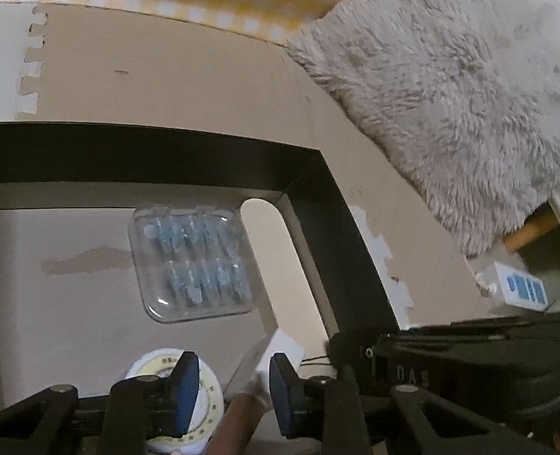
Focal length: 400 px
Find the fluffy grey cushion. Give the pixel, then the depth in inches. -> (479,90), 14.8 inches
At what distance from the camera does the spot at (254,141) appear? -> 9.1 inches
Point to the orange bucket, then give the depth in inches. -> I'd need a view that shows the orange bucket, and this one doesn't.
